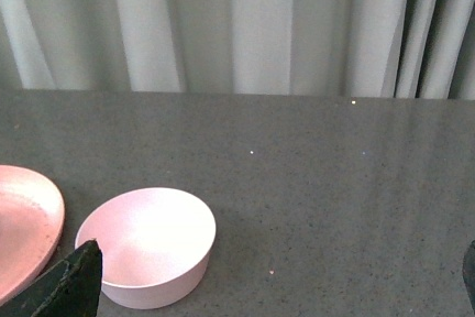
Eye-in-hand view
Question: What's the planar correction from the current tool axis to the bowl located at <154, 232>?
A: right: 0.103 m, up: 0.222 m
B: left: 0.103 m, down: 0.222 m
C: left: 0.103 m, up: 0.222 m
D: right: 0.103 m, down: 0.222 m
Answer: B

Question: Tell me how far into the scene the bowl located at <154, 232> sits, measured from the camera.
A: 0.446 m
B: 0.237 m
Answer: A

